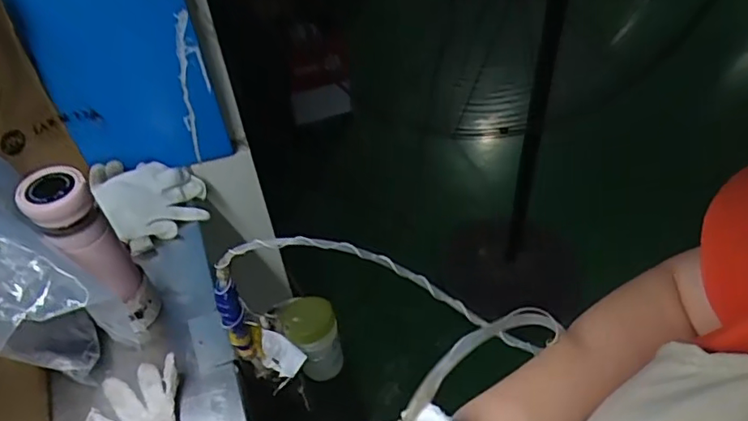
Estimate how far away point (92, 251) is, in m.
0.64
